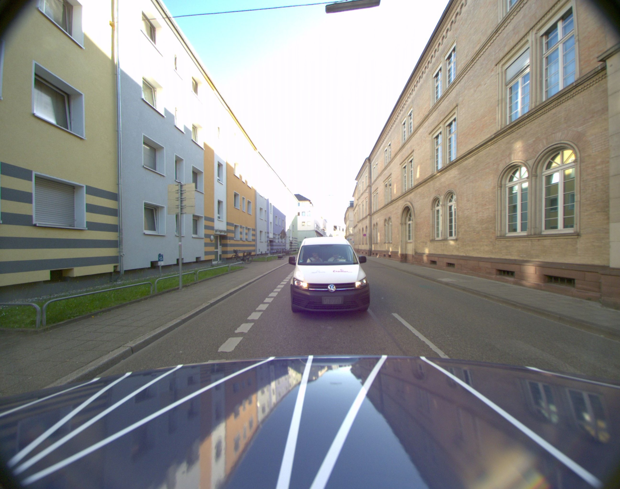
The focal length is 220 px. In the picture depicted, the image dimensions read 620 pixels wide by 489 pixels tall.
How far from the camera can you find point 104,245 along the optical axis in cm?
732

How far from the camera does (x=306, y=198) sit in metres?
66.5

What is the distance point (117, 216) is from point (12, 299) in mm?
3414

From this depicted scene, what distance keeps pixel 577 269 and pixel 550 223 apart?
167cm

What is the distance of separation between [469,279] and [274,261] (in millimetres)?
15275

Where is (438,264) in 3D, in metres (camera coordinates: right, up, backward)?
(7.67, -1.04, -13.13)

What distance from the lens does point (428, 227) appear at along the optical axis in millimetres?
14389

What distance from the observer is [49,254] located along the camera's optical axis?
5785 millimetres

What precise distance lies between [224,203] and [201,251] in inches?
191

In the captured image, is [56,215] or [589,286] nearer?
[589,286]

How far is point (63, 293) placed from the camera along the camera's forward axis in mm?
6226

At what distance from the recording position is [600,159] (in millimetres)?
5497

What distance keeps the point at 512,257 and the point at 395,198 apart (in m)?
14.0

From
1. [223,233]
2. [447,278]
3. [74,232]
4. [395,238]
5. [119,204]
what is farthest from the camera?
[395,238]

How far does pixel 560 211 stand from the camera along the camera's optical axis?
6622mm

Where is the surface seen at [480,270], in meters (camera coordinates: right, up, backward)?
(7.46, -1.04, -9.58)

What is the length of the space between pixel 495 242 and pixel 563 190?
2.79 metres

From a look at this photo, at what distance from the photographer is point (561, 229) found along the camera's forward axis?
21.7ft

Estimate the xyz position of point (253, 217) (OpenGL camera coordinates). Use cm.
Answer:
(-616, 313, -2343)

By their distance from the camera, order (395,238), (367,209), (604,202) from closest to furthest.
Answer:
(604,202), (395,238), (367,209)

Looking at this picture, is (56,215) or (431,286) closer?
(56,215)

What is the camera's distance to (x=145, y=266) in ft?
29.7

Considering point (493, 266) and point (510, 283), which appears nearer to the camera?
point (510, 283)
